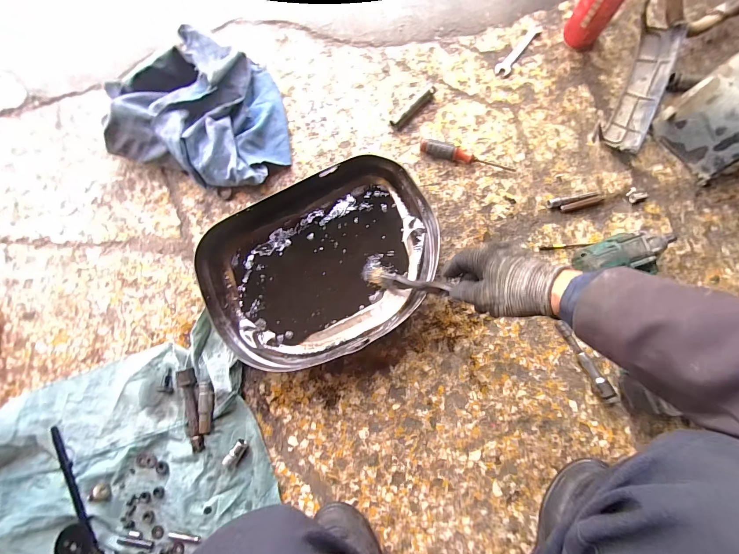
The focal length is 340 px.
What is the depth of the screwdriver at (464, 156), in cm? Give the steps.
Opposite edges: (419, 150), (515, 169)
Physical span across the view: about 16.3 cm
Apparent span = sqrt((515 - 419)^2 + (169 - 150)^2) = 98 px
Distance from the camera = focal length * physical span / apparent span = 340 * 16.3 / 98 = 56.6 cm
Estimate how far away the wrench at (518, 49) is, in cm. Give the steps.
Opposite edges: (541, 28), (496, 76)
Physical span across the view: about 11.5 cm
Apparent span = sqrt((541 - 496)^2 + (76 - 28)^2) = 66 px
Distance from the camera = focal length * physical span / apparent span = 340 * 11.5 / 66 = 59.2 cm
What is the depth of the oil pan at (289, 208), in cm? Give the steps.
Opposite edges: (212, 323), (433, 213)
Physical span across the view: about 39.0 cm
Apparent span = sqrt((433 - 212)^2 + (323 - 213)^2) = 247 px
Distance from the camera = focal length * physical span / apparent span = 340 * 39.0 / 247 = 53.7 cm
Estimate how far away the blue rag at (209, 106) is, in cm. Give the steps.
Opposite edges: (104, 123), (288, 124)
Physical span across the view: about 31.1 cm
Apparent span = sqrt((288 - 104)^2 + (124 - 123)^2) = 184 px
Distance from the camera = focal length * physical span / apparent span = 340 * 31.1 / 184 = 57.5 cm
